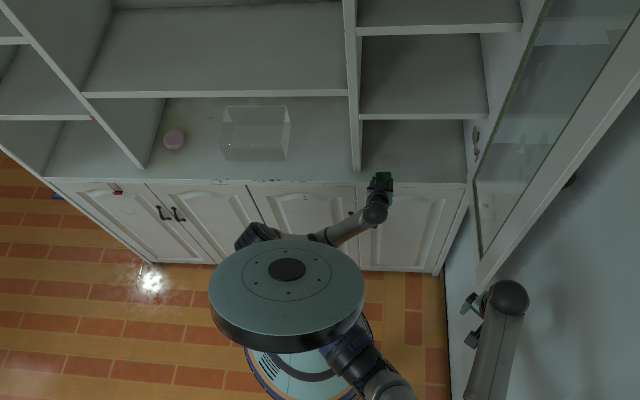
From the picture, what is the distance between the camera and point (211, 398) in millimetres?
2213

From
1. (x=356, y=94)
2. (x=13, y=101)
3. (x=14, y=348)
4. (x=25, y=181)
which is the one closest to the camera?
(x=356, y=94)

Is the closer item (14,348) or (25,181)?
(14,348)

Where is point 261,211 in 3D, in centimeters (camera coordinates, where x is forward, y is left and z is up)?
(183.3, 24.1, -4.7)

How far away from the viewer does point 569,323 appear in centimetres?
83.6

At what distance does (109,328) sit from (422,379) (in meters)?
1.68

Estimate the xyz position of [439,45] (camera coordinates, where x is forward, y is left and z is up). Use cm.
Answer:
(138.3, -37.2, 48.1)

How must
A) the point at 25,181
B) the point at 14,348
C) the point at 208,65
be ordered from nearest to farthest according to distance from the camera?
1. the point at 208,65
2. the point at 14,348
3. the point at 25,181

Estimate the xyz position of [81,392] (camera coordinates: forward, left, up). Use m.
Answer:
(2.289, 1.228, -0.991)

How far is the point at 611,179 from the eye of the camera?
69.7 cm

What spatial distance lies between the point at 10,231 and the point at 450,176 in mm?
2713

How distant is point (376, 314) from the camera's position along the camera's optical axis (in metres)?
2.33

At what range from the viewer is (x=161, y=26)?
139.3 cm

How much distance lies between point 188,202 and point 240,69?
726 millimetres

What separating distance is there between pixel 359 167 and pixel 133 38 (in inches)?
32.72

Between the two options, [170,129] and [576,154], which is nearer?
[576,154]

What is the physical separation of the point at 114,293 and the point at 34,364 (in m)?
0.52

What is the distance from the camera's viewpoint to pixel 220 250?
2318 mm

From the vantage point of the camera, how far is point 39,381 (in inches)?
91.96

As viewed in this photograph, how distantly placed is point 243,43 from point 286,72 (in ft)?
0.61

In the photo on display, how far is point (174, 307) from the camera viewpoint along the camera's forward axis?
2.45 meters

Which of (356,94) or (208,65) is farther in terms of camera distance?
(208,65)

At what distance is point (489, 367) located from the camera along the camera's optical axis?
2.407ft
